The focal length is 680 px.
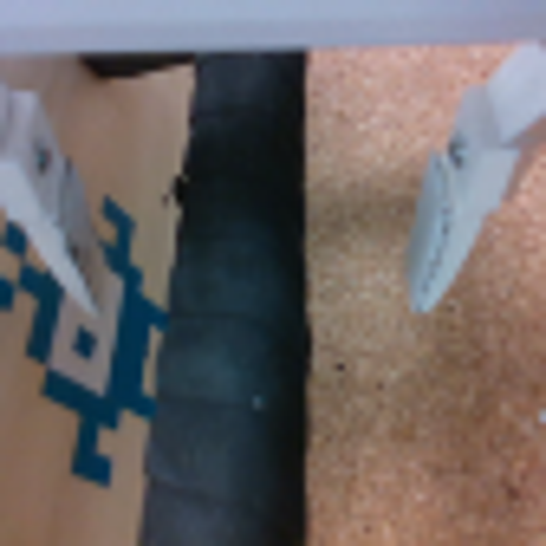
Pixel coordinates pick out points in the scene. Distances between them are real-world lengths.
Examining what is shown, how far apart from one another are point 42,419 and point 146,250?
7.7 centimetres

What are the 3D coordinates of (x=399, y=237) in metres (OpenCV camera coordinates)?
(0.054, -0.017, 0.307)

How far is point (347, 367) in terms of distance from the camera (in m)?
0.287

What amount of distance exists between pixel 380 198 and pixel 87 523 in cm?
19.4

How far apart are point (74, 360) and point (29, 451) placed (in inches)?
1.20

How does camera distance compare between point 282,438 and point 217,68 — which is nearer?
point 282,438

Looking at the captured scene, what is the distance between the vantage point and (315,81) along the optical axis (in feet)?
1.227

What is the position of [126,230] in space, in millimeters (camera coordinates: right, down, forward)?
(-53, -15, 237)

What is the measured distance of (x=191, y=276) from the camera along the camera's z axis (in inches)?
5.80

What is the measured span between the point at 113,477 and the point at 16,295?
0.063m

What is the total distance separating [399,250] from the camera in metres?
0.304

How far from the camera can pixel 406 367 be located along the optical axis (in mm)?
276

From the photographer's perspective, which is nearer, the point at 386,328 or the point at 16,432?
the point at 16,432

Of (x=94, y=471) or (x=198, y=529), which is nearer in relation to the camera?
(x=198, y=529)

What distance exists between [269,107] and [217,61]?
20 mm

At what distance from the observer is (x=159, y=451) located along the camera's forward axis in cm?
12.7

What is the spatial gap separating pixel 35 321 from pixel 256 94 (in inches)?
3.45

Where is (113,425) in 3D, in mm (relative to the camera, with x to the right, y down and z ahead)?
(-51, 47, 211)

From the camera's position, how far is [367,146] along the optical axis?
13.36 inches

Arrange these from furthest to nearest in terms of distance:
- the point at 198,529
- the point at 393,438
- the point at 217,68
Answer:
the point at 393,438
the point at 217,68
the point at 198,529

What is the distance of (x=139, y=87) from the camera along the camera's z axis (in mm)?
260

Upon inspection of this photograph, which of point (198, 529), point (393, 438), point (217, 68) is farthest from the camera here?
point (393, 438)

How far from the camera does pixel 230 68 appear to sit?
172mm
